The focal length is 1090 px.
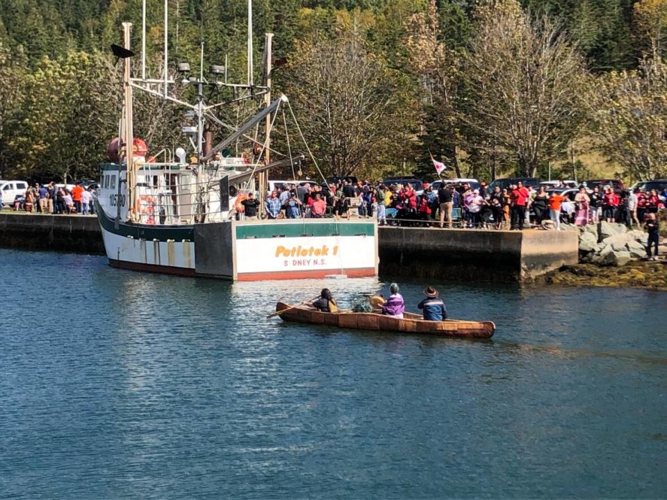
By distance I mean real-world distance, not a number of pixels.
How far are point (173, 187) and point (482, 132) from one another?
105ft

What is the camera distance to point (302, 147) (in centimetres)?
7912

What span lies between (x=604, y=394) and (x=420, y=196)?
25.2m

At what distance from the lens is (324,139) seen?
251 ft

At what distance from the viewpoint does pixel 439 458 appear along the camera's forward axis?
2108 centimetres

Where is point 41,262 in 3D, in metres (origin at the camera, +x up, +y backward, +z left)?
(-0.63, -53.41, 14.35)

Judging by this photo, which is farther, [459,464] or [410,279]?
[410,279]

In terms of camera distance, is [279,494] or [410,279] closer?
[279,494]

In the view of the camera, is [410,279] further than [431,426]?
Yes

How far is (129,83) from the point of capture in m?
44.7

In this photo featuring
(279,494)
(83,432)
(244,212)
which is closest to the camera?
(279,494)

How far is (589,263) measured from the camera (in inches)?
1672

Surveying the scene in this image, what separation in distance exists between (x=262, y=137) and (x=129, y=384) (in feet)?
167

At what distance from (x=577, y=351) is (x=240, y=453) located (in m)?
11.8

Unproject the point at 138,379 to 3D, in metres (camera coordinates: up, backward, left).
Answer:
(-3.21, -26.95, 4.83)

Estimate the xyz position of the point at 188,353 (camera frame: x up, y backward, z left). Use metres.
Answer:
(-2.84, -29.73, 3.96)

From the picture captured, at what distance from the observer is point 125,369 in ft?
91.9

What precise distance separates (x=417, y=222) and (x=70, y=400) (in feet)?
78.0

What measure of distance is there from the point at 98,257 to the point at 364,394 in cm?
3243

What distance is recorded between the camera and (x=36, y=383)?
26.7 metres

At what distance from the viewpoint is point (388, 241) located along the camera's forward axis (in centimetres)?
4541

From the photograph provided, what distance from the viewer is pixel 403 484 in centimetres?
1972

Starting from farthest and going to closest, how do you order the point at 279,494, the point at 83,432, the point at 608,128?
the point at 608,128, the point at 83,432, the point at 279,494
